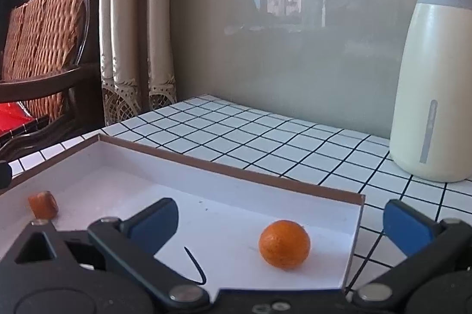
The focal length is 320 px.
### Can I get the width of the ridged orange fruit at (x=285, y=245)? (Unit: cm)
3.8 cm.

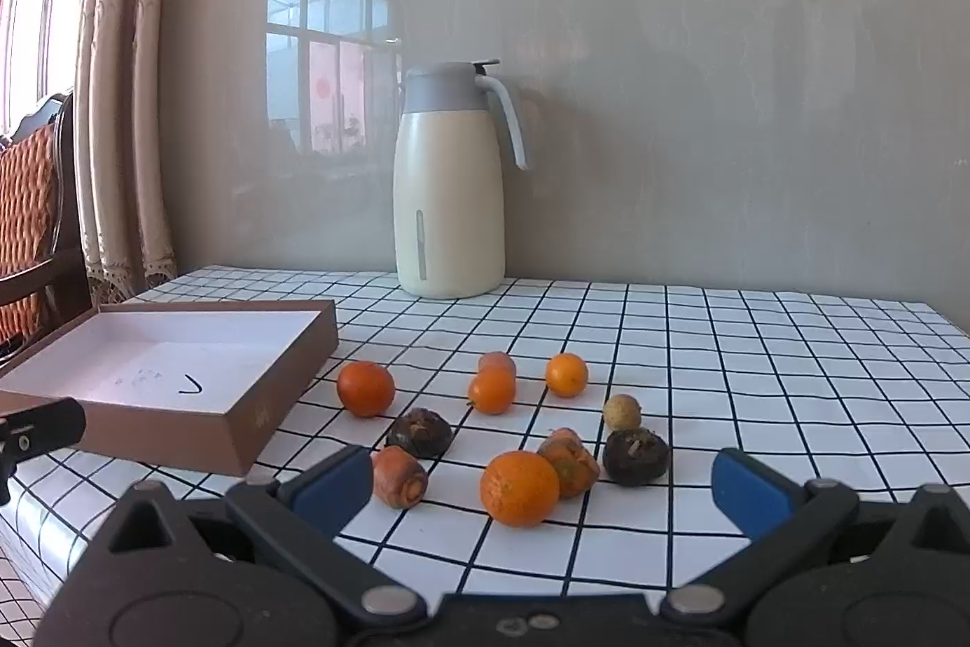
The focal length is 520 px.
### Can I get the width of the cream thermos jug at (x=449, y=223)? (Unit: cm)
12.9 cm.

